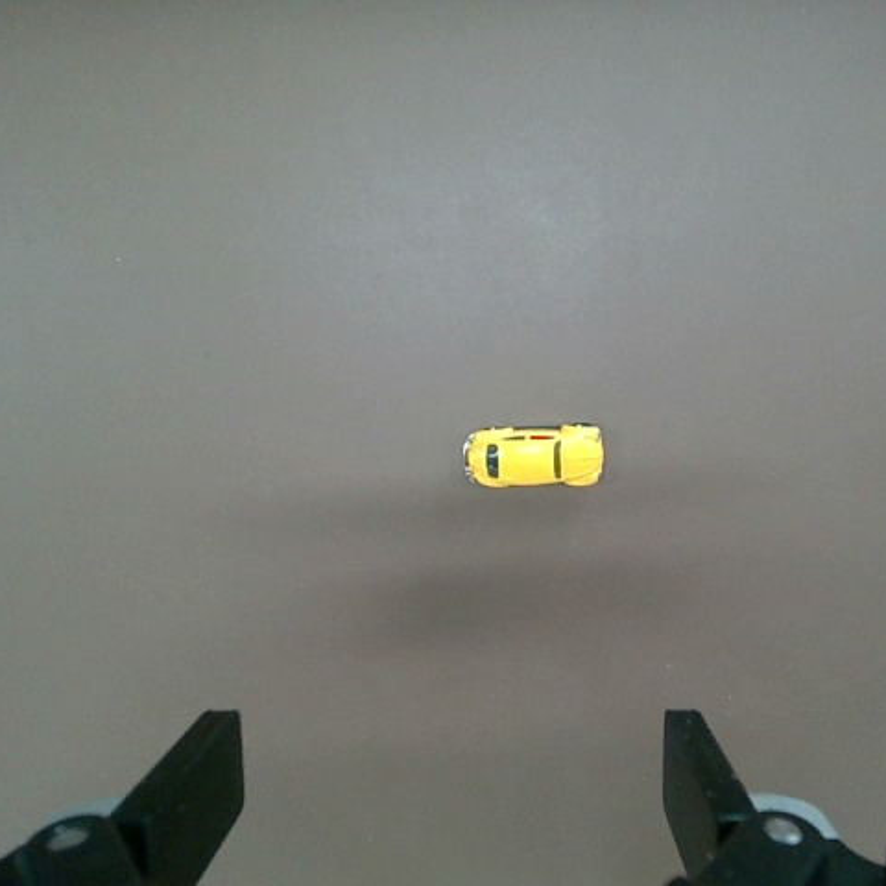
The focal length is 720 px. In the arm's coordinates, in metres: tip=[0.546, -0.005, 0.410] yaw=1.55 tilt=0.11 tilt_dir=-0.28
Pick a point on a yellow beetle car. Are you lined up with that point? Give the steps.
Yellow beetle car: pixel (541, 453)
Going straight down, the gripper lands at: (501, 432)
Gap right in the picture ≈ 0.031 m
Gap up in the picture ≈ -0.013 m
Picture right, in the arm's axes = (cos(yaw), sin(yaw)) = (cos(1.55), sin(1.55)) = (0.021, 1.000)
Picture up, in the arm's axes = (-sin(yaw), cos(yaw)) = (-1.000, 0.021)
Move = gap right × picture right + gap up × picture up = 0.031 × (0.021, 1.000) + (-0.013) × (-1.000, 0.021) = (0.014, 0.031) m
Goal = tip + move = (0.546, -0.005) + (0.014, 0.031) = (0.560, 0.026) m
Length of the move = √(0.014² + 0.031²) = 0.034 m
Lined up (within 0.02 m)? 0.034 ≥ 0.02, so no
